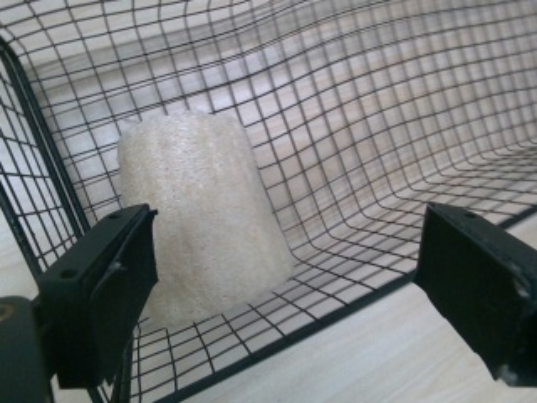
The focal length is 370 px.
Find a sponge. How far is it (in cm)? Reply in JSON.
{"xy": [185, 158], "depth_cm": 13.4}
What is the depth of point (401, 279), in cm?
13.8
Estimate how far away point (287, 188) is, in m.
0.213
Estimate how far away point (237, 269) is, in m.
0.132
